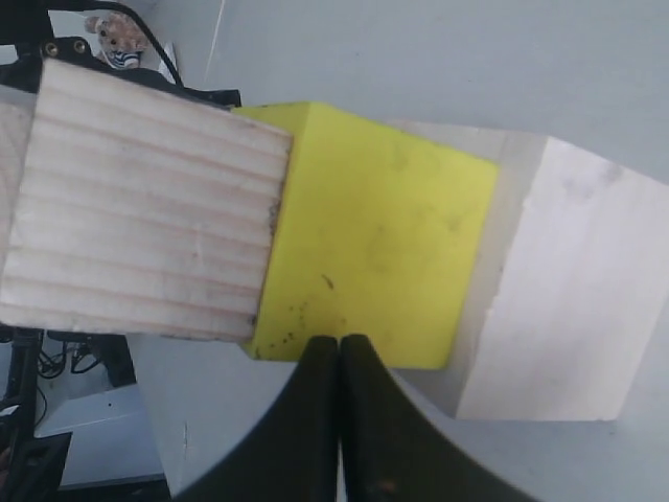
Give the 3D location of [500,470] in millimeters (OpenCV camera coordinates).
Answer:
(72, 103, 223)

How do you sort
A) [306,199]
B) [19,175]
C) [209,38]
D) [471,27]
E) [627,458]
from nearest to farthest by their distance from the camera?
[19,175]
[306,199]
[627,458]
[471,27]
[209,38]

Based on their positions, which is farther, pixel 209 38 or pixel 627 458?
pixel 209 38

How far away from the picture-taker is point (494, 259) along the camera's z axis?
0.461 feet

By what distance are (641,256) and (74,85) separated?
0.546ft

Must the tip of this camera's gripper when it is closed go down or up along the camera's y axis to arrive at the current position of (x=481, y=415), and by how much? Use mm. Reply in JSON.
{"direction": "down", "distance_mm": 21}

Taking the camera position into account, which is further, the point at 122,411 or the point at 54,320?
the point at 122,411

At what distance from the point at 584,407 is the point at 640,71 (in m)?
0.129

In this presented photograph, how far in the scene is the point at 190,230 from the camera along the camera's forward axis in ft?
0.363

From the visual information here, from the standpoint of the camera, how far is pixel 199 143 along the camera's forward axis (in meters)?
0.107

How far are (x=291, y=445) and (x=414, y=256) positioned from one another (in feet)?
0.232

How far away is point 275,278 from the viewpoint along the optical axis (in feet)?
0.392

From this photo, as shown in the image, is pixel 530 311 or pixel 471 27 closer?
pixel 530 311

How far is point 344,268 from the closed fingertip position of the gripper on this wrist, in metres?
0.025

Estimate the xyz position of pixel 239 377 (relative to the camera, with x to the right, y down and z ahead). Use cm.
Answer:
(-8.5, 13.5, 47.4)

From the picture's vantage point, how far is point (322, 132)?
0.114 meters

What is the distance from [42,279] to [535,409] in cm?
14.3

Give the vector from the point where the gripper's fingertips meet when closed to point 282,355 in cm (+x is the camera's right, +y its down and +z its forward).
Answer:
(-1.4, -0.3, 0.4)

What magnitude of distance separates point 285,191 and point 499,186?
0.061 m

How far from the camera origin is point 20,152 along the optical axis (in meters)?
0.096

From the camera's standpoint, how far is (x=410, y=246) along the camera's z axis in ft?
0.438

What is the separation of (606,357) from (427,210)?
3.60 inches

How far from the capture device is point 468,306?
145 millimetres

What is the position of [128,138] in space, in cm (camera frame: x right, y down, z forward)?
(-4.0, -1.8, 10.1)

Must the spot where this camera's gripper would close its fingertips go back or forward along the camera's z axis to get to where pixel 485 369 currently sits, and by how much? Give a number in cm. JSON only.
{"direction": "forward", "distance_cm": 2.7}

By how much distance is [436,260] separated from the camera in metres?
0.139

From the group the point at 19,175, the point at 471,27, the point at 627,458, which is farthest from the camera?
the point at 471,27
